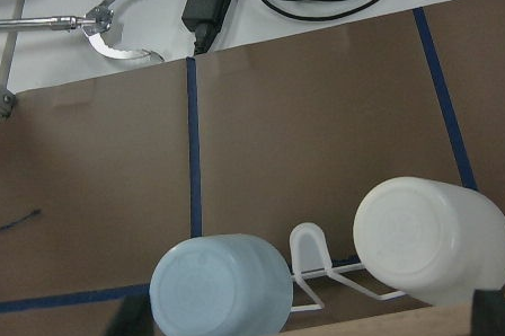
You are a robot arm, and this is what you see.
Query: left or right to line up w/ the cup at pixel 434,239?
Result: right
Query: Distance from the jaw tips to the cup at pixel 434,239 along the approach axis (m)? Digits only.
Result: 0.101
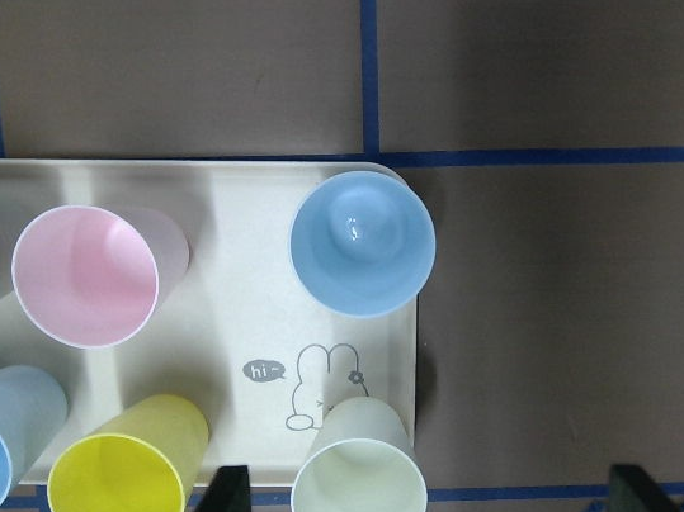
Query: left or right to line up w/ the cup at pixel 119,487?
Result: left
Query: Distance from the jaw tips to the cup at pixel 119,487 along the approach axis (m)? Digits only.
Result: 0.196
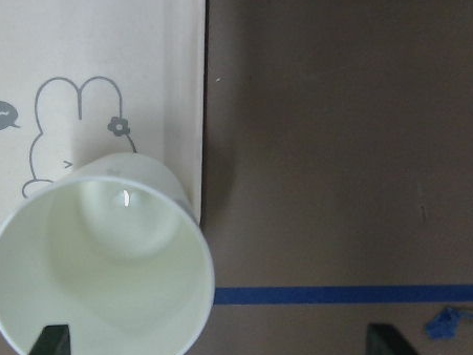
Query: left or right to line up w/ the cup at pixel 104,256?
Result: left
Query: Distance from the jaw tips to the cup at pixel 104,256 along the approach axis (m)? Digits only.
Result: 0.088
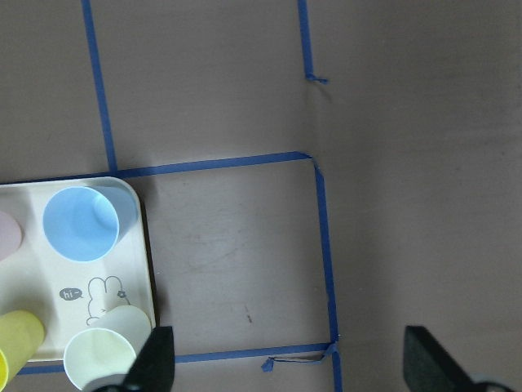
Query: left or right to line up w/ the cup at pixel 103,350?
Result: left
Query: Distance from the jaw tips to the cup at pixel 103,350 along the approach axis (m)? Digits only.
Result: 0.273
